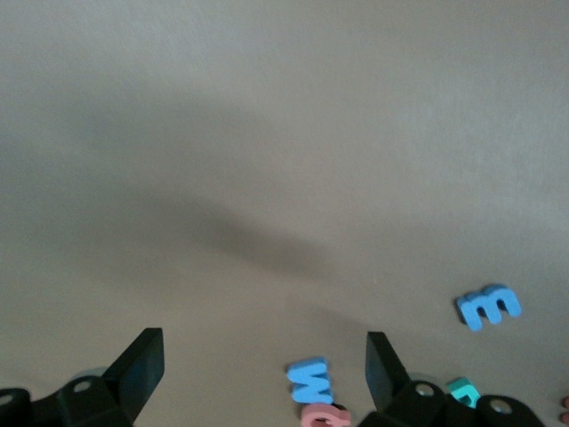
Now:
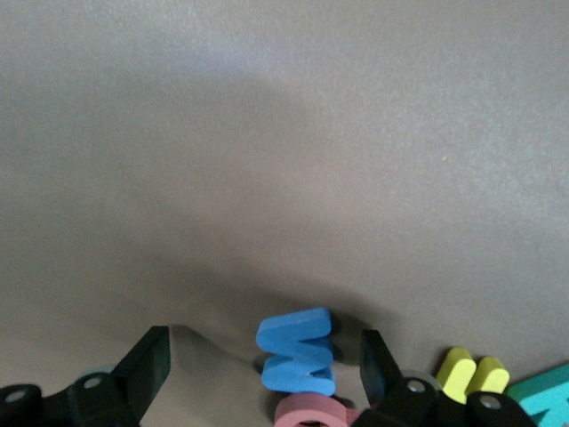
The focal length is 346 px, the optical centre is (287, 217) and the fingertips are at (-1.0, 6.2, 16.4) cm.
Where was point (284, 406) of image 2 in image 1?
[305, 411]
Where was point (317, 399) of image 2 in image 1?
[323, 406]
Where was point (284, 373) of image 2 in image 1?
[305, 393]
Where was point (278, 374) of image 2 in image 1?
[301, 394]
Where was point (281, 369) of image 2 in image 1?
[303, 391]
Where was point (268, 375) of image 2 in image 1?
[295, 395]
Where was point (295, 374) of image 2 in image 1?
[310, 393]
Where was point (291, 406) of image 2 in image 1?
[309, 411]
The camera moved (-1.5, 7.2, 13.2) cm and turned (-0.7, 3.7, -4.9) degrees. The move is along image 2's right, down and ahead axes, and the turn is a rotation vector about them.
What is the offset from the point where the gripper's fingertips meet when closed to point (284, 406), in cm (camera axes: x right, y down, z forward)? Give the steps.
Same point in image 1: (305, 411)
Lens distortion: small, but the parallax is too slight for a reliable depth
Estimated depth: about 14.8 cm
Right of the camera = (x - centre x) * depth / focal length = (284 - 287) * 14.8 / 346 = -0.1 cm
Down from the camera = (y - centre y) * depth / focal length = (406 - 217) * 14.8 / 346 = 8.1 cm
Offset = (right, down, depth) - fingertips = (-0.1, 8.1, 14.8) - (-1.0, 6.2, 16.4) = (0.9, 1.9, -1.6) cm
Between the fingers? no
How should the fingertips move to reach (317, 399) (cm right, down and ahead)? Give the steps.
Same point in image 1: (323, 406)
Lens distortion: small
With the camera's turn undone = (323, 406) rotated by (0.7, -3.7, 4.9) degrees = (284, 401)
Shift in x = 284 - 317 = -33 px
Pixels from centre = 284 - 287 = -3 px
Depth = (focal length * move right - pixels from centre * move ahead) / shift = (346 * (-1.5) - (-3) * 13.2) / (-33) = (-519 - (-39.6)) / (-33) = -479.4 / (-33) = 14.5 cm
Right of the camera = (x - centre x) * depth / focal length = (317 - 287) * 14.5 / 346 = 1.3 cm
Down from the camera = (y - centre y) * depth / focal length = (399 - 217) * 14.5 / 346 = 7.6 cm
Offset = (right, down, depth) - fingertips = (1.3, 7.6, 14.5) - (-1.0, 6.2, 16.4) = (2.3, 1.4, -1.9) cm
Between the fingers? maybe
